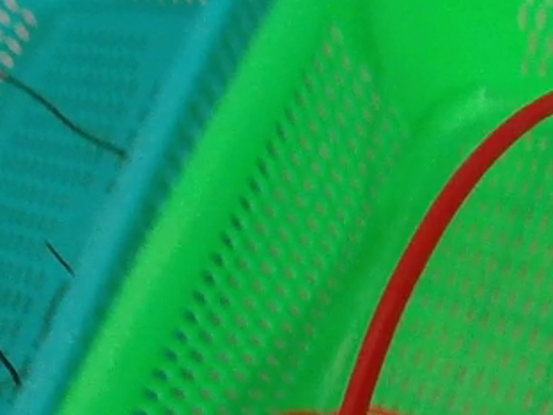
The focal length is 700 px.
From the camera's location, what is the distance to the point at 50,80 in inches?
17.75

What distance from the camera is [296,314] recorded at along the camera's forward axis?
27.1cm

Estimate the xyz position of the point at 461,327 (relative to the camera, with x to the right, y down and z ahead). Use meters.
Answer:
(0.074, 0.048, 0.271)

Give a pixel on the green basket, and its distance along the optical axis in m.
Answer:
(227, 243), 0.241 m

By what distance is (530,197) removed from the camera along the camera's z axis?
0.283 metres

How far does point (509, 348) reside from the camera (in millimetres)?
259

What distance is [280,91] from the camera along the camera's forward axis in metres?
0.245

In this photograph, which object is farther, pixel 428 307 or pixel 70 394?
pixel 428 307

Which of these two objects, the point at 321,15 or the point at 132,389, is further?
the point at 321,15

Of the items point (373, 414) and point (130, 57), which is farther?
point (130, 57)

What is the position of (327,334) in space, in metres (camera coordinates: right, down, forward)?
(0.021, 0.052, 0.282)

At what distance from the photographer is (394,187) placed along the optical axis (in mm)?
294

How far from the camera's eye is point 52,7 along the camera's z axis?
0.469 meters

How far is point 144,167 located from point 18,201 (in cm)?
20.7

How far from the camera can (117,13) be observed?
44.8 centimetres

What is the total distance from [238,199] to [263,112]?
0.030m

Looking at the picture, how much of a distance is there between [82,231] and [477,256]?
21.4 cm

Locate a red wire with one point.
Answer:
(387, 327)
